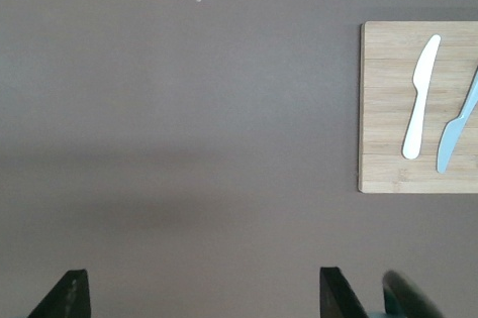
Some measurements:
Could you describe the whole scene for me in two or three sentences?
The view looks down on a mostly bare grey surface. At the right edge is a light wooden board with a white knife and a light blue knife on it. Dark shapes, probably parts of the gripper, poke in along the bottom edge.
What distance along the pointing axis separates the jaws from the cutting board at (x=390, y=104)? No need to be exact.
It's 38 centimetres.
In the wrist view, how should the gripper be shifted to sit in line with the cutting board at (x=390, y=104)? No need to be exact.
Just 24 centimetres to the right and 5 centimetres up.
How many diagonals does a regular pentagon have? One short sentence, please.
A regular pentagon has five diagonals.
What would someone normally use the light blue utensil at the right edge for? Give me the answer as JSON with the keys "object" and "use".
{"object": "knife", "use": "cutting or spreading food"}
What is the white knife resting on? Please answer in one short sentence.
The white knife is resting on a light wooden board.
